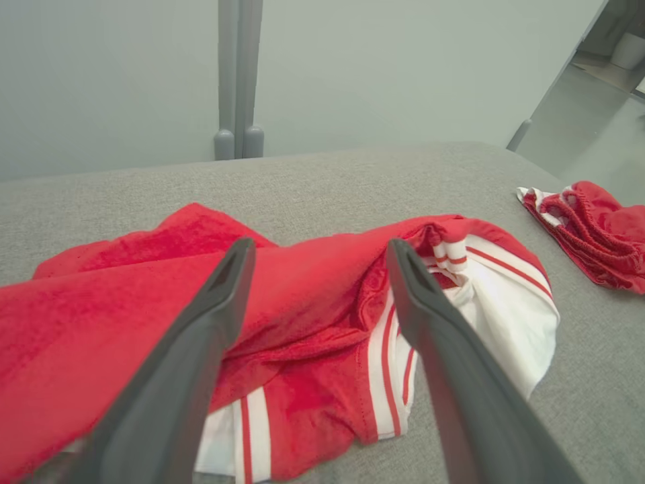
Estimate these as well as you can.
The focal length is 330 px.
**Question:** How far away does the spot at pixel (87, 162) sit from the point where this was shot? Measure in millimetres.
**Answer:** about 516 mm

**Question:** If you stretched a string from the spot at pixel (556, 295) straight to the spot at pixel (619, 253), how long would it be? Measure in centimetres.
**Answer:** about 8.8 cm

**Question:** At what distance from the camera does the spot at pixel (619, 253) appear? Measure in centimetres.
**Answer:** about 31.1 cm

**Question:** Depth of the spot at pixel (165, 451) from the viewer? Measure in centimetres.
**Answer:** about 5.6 cm

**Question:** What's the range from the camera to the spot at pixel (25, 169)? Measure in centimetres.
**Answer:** about 47.7 cm

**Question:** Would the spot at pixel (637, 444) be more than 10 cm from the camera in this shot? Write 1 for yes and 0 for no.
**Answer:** 1

